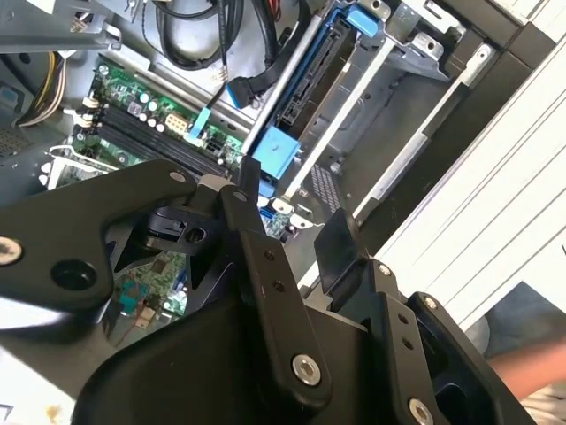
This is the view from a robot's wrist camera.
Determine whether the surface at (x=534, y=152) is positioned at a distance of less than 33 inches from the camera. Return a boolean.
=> true
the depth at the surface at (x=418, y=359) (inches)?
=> 3.2
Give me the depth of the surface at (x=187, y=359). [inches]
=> 2.5
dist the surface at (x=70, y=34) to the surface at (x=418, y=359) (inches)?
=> 12.3
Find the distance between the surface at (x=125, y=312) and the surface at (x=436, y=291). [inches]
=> 15.2
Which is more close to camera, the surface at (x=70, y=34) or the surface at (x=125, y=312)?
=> surface at (x=70, y=34)
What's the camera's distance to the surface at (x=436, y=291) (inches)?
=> 17.8
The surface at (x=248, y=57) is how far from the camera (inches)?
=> 12.8
